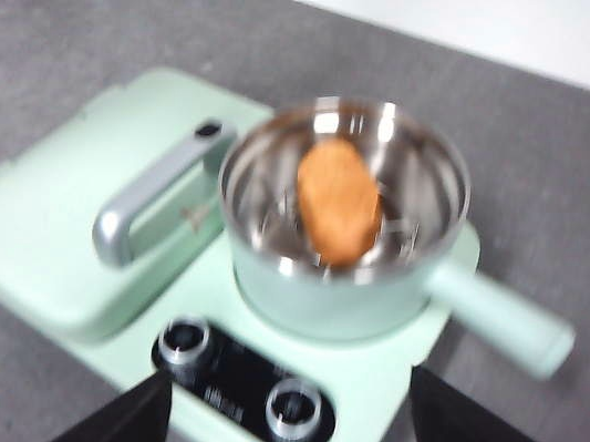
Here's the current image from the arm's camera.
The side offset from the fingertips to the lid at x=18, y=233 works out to 0.196 m left.
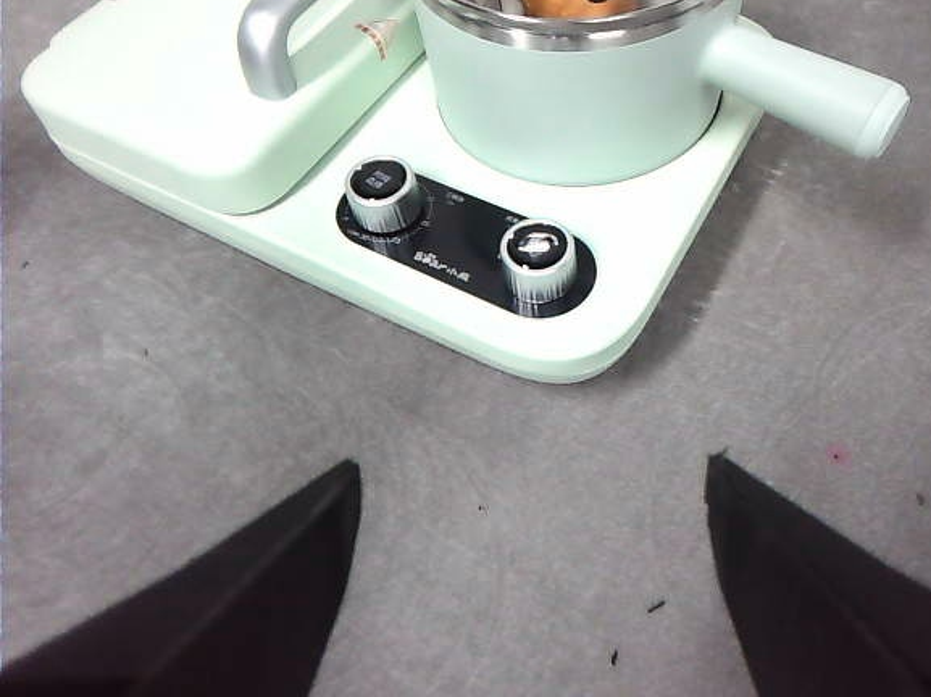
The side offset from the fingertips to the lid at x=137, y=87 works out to 0.198 m left.
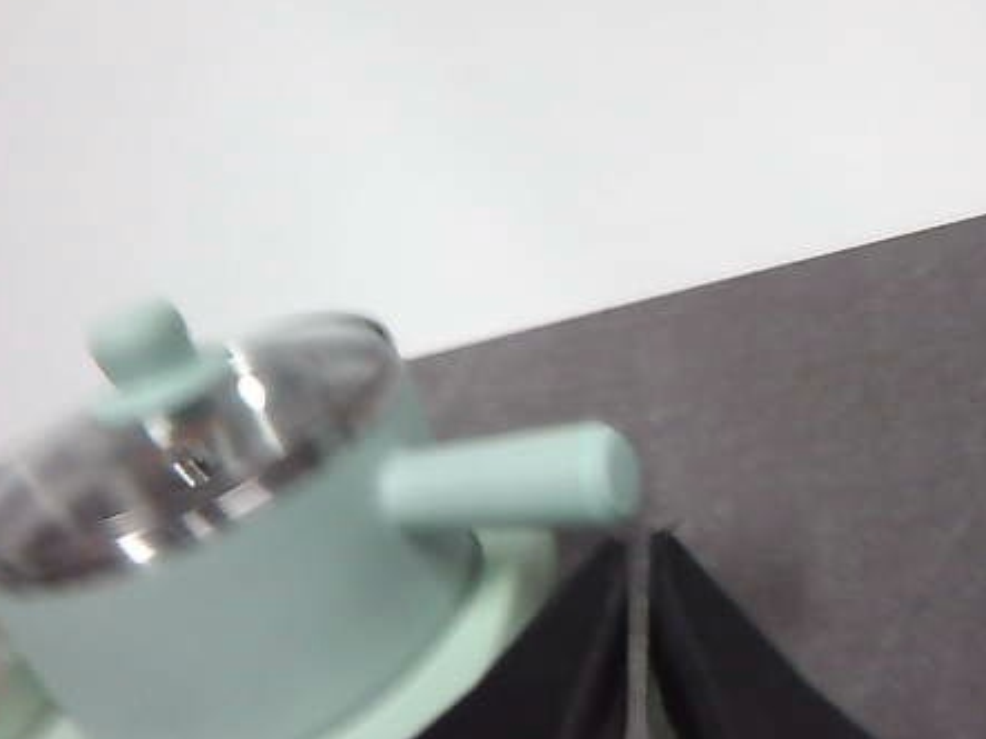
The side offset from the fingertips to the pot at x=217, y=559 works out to 0.125 m left.
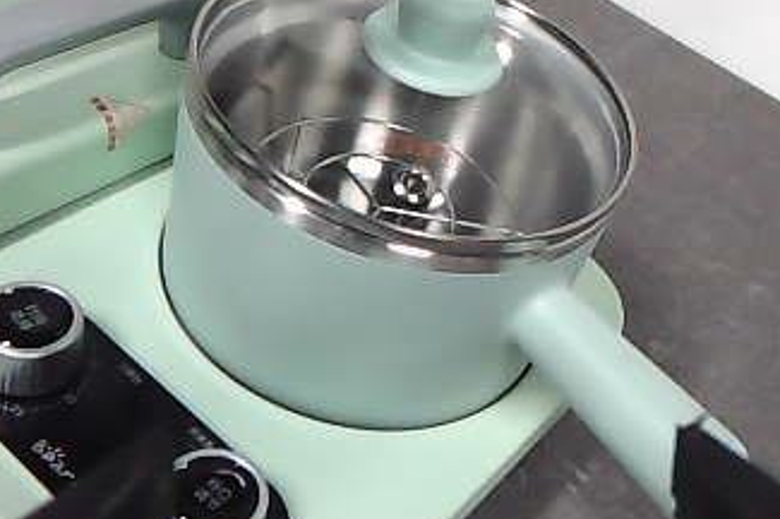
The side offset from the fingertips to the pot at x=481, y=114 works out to 0.020 m right.
